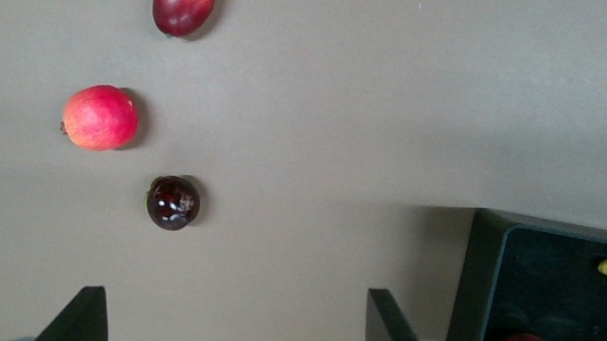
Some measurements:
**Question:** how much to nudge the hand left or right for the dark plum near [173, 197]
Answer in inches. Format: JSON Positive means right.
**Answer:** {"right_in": -3.6}

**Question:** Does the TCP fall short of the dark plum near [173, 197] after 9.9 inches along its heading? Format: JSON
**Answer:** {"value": true}

